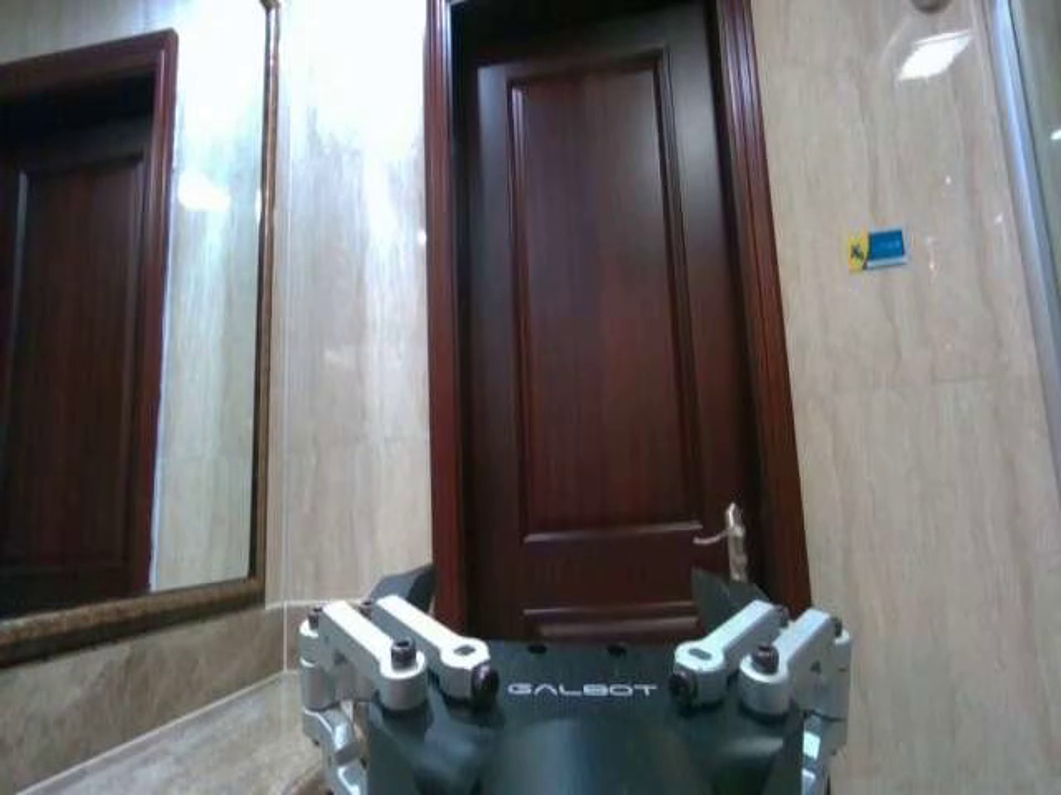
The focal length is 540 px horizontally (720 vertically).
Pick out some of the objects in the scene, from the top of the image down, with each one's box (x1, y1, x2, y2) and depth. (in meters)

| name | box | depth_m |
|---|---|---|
| framed wall mirror | [0, 0, 279, 666] | 1.596 |
| dark brown wooden door | [461, 5, 756, 639] | 1.354 |
| dark brown wooden door | [0, 119, 154, 614] | 1.596 |
| blue and yellow sticker | [849, 229, 907, 273] | 1.215 |

